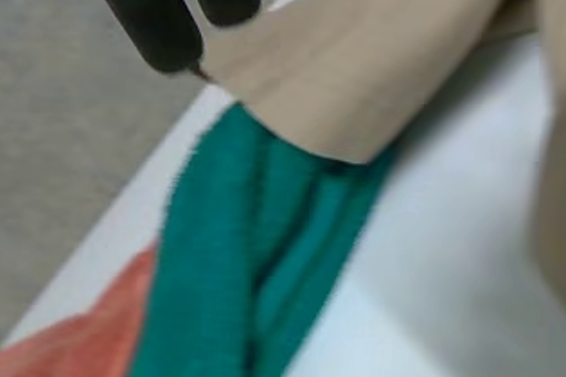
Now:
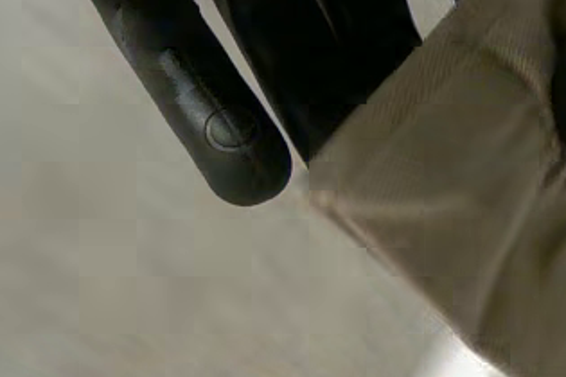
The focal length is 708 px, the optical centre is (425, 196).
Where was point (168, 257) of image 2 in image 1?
out of view
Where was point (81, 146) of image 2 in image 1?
out of view
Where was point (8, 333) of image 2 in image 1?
out of view
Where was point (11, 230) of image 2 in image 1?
out of view
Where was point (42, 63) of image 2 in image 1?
out of view
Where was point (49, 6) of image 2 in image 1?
out of view
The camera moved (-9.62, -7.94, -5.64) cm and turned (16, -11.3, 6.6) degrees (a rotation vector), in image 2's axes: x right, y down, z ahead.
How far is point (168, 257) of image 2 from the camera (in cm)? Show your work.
Same point in image 1: out of view, so can't triangulate
Estimated depth ≈ 66.8 cm
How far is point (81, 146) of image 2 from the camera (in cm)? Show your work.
Same point in image 1: out of view, so can't triangulate
Estimated depth ≈ 64.0 cm
